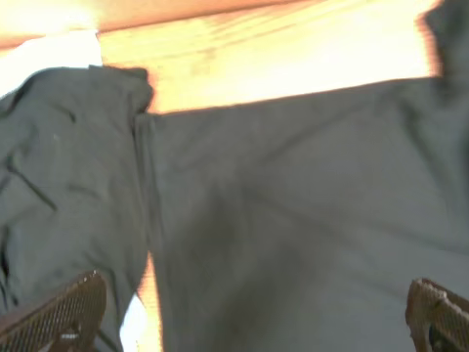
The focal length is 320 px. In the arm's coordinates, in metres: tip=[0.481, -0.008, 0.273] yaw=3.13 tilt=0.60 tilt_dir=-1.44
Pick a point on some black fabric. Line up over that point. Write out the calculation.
Black fabric: pixel (52, 224)
Going straight down, the gripper lands at: (280, 237)
Offset right in the picture ≈ -0.269 m
Offset up in the picture ≈ 0.013 m
Picture right, in the arm's axes = (cos(yaw), sin(yaw)) = (cos(3.13), sin(3.13)) = (-1.000, 0.012)
Picture up, in the arm's axes = (-sin(yaw), cos(yaw)) = (-0.012, -1.000)
Move = offset right × picture right + offset up × picture up = -0.269 × (-1.000, 0.012) + 0.013 × (-0.012, -1.000) = (0.269, -0.016) m
Target = tip + move = (0.481, -0.008) + (0.269, -0.016) = (0.750, -0.024) m
Length of the move = √(0.269² + (-0.016)²) = 0.269 m
Lined up before moving (within 0.02 m)? 0.269 ≥ 0.02, so no
